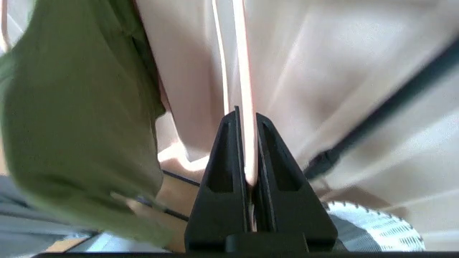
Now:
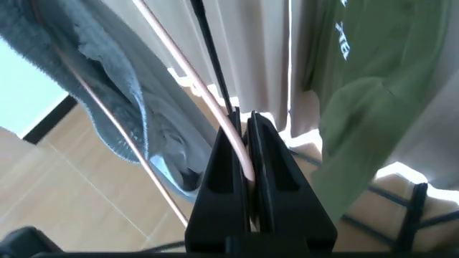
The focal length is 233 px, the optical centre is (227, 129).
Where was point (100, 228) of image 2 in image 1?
out of view
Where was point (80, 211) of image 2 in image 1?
out of view
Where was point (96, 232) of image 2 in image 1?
out of view
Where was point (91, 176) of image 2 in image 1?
out of view
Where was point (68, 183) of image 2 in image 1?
out of view
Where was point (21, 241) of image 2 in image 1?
out of view
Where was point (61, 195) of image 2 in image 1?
out of view
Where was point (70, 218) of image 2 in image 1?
out of view
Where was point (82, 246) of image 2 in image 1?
out of view
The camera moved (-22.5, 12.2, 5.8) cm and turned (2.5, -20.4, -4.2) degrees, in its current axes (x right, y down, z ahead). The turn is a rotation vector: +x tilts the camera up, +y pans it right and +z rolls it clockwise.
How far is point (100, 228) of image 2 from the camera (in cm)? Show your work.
Same point in image 1: out of view, so can't triangulate
Depth ~ 115.9 cm
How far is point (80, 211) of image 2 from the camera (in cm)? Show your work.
Same point in image 1: out of view, so can't triangulate
Depth ~ 123.1 cm
